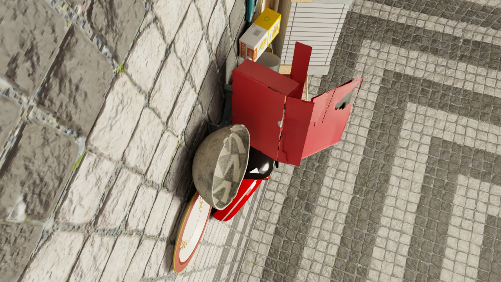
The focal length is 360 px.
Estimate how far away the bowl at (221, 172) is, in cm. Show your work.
Opposite edges: (236, 124), (215, 209)
True size ≈ 18.2 cm
Size in pixels = √((236 − 215)² + (209 − 124)²) = 88 px
Depth = focal length × true size / size in pixels = 360 × 18.2 / 88 = 74.5 cm
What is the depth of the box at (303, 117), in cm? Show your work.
Opposite edges: (233, 79), (363, 79)
True size ≈ 28.0 cm
Size in pixels = 363 − 233 = 130 px
Depth = focal length × true size / size in pixels = 360 × 28.0 / 130 = 77.5 cm
